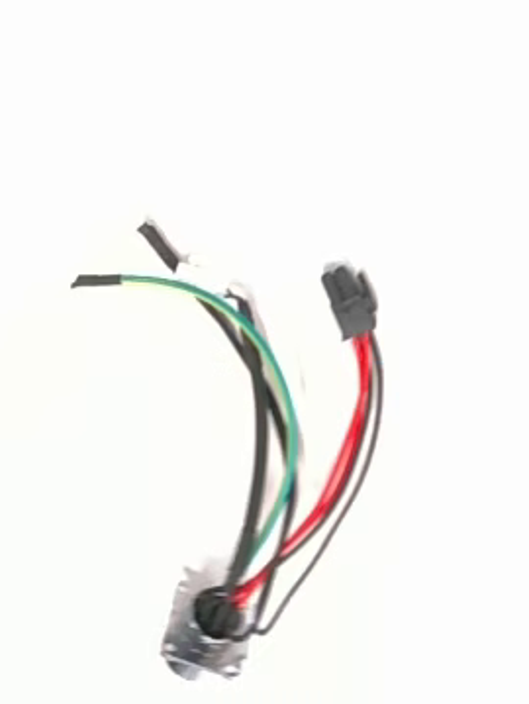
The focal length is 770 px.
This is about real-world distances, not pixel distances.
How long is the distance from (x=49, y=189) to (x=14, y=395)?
0.265 feet

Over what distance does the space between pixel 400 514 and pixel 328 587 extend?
0.134 feet

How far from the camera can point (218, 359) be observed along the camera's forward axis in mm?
288

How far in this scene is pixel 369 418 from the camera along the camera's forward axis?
28.2 centimetres

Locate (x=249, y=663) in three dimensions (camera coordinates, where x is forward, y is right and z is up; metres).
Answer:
(0.309, -0.006, -0.122)

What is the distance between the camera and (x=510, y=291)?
26.6 cm

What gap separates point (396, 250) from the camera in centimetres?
27.0

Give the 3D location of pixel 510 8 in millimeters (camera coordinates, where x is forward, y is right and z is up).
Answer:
(248, 83, 116)

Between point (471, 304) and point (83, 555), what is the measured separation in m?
0.179

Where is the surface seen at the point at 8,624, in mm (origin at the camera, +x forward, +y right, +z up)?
(322, -104, -111)

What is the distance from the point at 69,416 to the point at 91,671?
10.7 cm

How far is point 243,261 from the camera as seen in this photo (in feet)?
0.915

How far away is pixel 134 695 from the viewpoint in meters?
0.320

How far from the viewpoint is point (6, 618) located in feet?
1.056

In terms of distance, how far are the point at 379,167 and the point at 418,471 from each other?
0.366ft

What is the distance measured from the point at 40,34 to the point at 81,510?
18.0 centimetres

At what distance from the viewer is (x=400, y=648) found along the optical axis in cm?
29.8

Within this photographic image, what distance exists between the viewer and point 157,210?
0.919 ft
